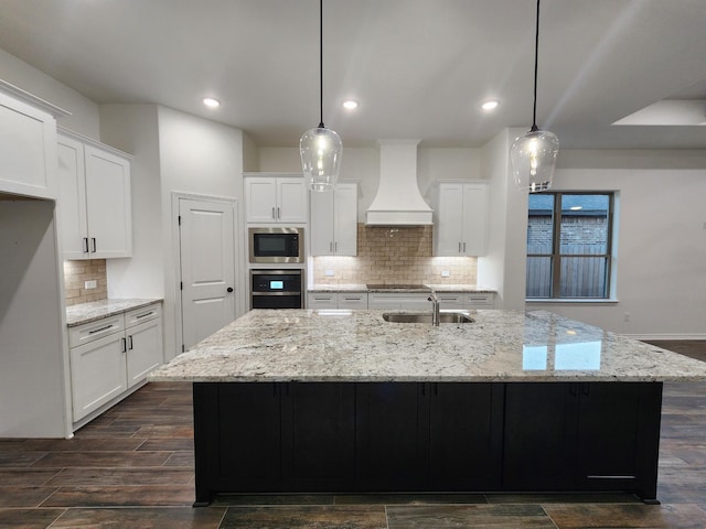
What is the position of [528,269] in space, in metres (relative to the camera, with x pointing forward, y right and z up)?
(5.30, 2.85, -0.08)

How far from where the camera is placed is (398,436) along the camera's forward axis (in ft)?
6.00

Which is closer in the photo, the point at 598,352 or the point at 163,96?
the point at 598,352

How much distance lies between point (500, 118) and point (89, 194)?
4.33 metres

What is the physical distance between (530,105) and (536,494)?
11.3 ft

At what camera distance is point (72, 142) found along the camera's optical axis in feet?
9.20

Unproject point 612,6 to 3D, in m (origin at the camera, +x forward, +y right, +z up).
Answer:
(2.01, 1.60, 1.59)

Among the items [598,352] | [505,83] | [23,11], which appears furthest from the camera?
[505,83]

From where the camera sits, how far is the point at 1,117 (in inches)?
80.7

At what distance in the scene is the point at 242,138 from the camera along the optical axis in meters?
4.26

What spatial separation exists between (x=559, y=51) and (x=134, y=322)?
4.36 meters

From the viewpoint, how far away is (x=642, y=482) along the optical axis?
1853mm

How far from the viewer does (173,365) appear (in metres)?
1.60

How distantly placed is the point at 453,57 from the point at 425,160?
93.9 inches

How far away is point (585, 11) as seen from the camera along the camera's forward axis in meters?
2.07

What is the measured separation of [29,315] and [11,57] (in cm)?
209

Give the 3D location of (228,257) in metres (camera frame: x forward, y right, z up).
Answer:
(4.18, -1.59, 0.09)

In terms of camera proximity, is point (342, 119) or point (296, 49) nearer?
point (296, 49)

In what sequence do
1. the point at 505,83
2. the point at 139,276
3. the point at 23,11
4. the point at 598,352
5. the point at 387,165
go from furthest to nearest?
the point at 387,165 → the point at 139,276 → the point at 505,83 → the point at 23,11 → the point at 598,352

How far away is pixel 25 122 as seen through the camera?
221 cm

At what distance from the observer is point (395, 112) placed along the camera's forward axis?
3656mm

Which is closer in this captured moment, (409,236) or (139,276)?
(139,276)

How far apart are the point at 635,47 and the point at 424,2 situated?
170 cm
